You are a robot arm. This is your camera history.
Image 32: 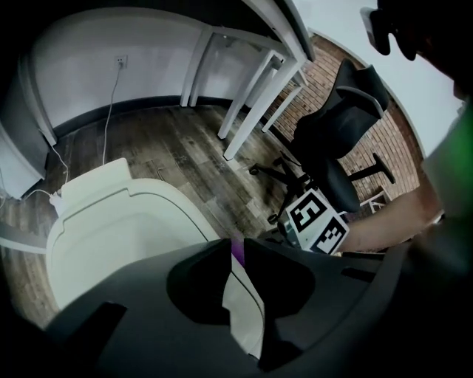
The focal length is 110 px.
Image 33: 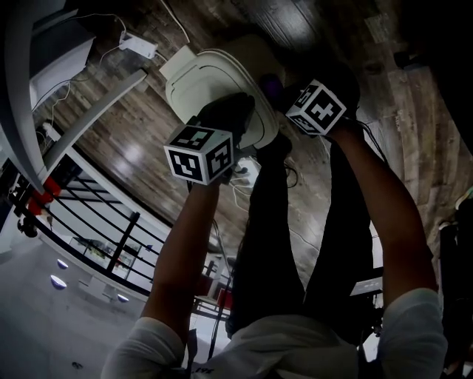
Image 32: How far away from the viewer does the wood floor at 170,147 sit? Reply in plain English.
From where the picture was taken, the wood floor at 170,147 is about 59.9cm away.
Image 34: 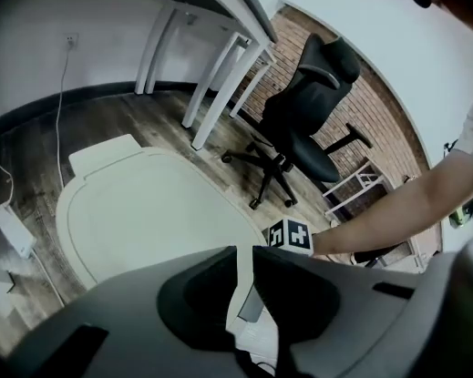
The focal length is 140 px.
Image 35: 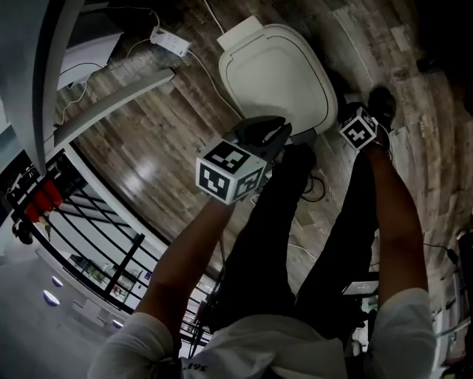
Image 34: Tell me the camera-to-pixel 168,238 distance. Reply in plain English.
Seen from the camera, pixel 168,238 lies at a depth of 14.3cm.
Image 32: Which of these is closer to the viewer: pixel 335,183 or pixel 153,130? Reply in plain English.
Of the two, pixel 335,183 and pixel 153,130, the one nearest the camera is pixel 335,183.
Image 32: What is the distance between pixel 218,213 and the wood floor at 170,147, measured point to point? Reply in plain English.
Straight-line distance, pixel 218,213 to the wood floor at 170,147: 47.9cm.
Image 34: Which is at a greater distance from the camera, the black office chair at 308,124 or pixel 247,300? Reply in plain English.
From the camera's viewpoint, the farther of the black office chair at 308,124 and pixel 247,300 is the black office chair at 308,124.
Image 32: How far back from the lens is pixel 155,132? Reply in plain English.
Seen from the camera, pixel 155,132 lies at a depth of 59.6cm.
